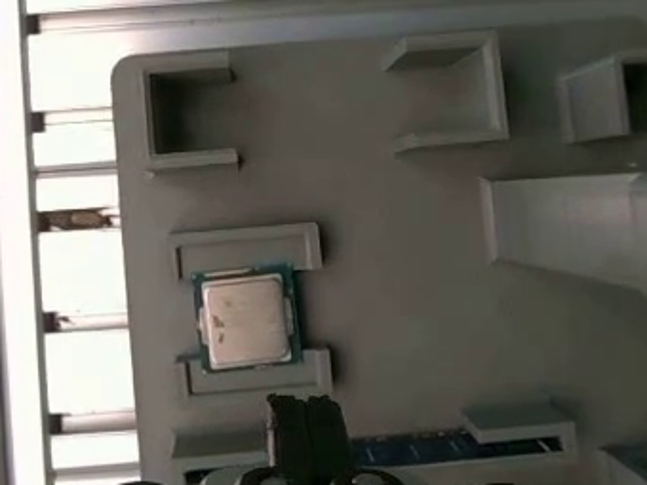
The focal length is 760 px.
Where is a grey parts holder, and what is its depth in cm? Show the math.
Location: (459, 61)
Opposite edges: (438, 35), (451, 144)
Size in the image = sqrt((451 - 438)^2 + (144 - 35)^2) = 110 px
Real size ≈ 3.9 cm
Distance = focal length * real size / size in the image = 760 * 3.9 / 110 = 26.9 cm
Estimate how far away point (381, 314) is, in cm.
29.3
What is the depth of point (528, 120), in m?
0.298
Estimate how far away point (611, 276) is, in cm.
19.0
